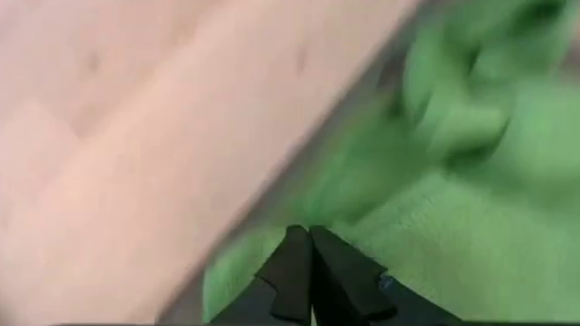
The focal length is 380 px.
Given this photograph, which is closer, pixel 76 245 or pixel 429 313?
pixel 429 313

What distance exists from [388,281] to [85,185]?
18.2cm

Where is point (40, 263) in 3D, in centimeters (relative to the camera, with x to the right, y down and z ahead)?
(-13.5, 5.4, 19.4)

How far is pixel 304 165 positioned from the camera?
19.9cm

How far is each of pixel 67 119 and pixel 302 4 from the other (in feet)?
0.471

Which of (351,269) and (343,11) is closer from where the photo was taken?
(351,269)

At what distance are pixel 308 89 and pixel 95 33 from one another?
12.3cm

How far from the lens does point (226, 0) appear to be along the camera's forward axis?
0.690ft

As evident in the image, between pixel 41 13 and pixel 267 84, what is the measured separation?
135mm

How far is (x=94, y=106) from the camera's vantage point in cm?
20.3

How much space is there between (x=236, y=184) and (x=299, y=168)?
0.112 feet

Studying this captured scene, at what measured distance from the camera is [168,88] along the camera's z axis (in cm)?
20.5

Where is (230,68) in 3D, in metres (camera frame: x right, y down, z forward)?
(-0.032, -0.051, 0.206)

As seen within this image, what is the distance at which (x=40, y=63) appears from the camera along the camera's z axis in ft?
0.676

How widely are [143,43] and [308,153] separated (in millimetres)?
109

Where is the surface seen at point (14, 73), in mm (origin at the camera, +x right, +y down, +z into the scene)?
(-155, -51, 205)

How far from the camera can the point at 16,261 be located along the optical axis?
0.194 metres

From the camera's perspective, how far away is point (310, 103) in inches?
8.02

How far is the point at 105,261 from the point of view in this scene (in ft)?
0.637

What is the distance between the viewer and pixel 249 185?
0.199 meters

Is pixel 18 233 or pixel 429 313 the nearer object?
pixel 429 313
